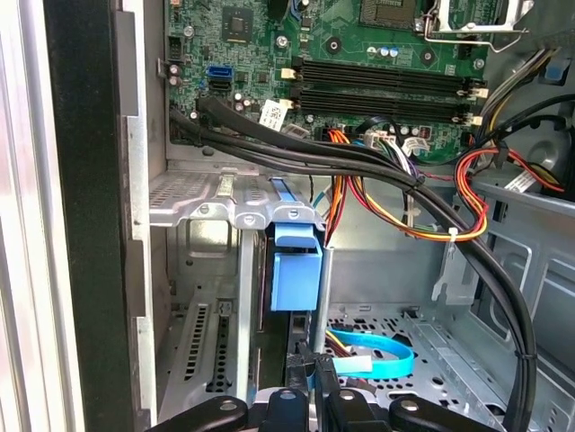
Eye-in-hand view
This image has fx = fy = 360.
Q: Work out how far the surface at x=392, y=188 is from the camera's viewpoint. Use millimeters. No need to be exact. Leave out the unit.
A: 317
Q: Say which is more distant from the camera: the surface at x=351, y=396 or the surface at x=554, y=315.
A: surface at x=554, y=315
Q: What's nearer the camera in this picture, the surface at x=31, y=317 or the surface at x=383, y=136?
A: surface at x=31, y=317
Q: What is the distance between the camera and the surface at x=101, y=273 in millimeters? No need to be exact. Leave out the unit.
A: 127
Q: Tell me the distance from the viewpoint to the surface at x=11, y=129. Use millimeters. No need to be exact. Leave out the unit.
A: 110
